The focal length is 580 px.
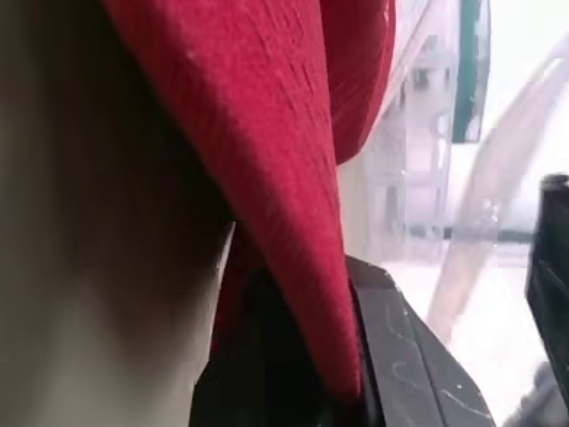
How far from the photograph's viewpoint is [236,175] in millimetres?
57

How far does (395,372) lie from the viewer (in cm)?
6.4

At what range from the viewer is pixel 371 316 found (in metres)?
0.071

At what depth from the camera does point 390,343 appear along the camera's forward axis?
68 mm

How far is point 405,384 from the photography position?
6.3 cm

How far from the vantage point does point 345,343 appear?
0.064m

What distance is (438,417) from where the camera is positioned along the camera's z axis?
0.061 metres

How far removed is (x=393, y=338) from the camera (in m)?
0.069

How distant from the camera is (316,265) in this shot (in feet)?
0.201
